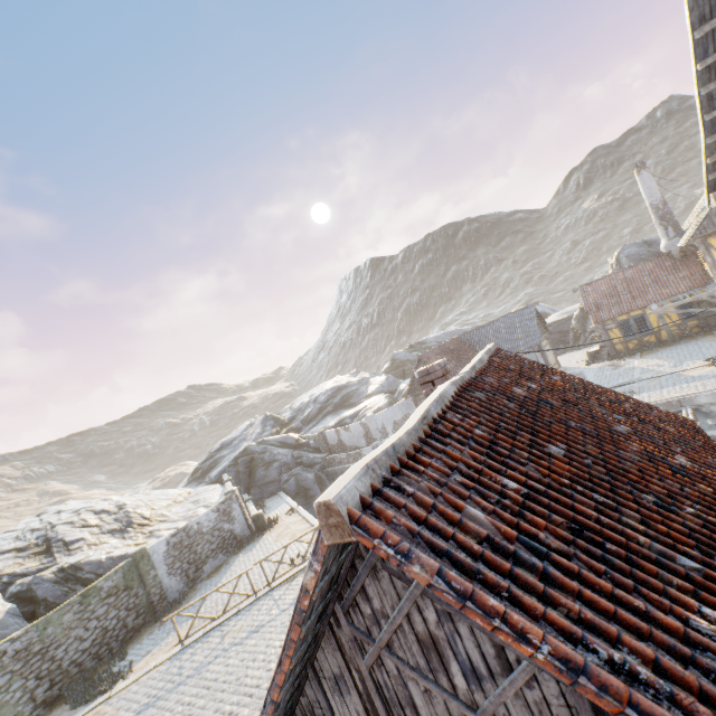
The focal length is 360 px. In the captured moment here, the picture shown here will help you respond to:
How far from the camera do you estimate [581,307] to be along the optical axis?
35719 mm

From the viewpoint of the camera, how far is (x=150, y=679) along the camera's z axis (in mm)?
12336

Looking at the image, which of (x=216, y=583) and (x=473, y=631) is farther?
(x=216, y=583)

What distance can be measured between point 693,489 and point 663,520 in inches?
55.7

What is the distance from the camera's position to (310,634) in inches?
136

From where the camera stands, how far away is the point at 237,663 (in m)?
11.2

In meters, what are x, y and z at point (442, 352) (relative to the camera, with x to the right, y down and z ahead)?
(7.17, -0.43, 30.41)

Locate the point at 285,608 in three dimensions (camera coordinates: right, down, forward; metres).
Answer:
(-2.63, 9.11, 13.04)

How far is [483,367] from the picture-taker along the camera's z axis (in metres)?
7.08

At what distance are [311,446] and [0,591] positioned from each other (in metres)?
21.4

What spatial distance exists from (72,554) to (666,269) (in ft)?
137

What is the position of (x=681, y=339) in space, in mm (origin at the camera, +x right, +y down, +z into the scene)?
(21543, -1228, 23812)

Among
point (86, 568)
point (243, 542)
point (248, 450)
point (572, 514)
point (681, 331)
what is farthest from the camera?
point (248, 450)

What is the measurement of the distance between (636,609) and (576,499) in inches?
45.9

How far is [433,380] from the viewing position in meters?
6.73

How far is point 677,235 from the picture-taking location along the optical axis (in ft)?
78.8

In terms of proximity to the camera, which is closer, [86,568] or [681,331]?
[86,568]

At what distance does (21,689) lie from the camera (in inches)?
512

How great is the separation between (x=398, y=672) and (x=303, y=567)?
13645 mm

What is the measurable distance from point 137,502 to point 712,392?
3511cm

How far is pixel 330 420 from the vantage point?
39781 mm

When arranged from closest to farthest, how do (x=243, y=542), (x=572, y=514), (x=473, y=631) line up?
(x=473, y=631), (x=572, y=514), (x=243, y=542)
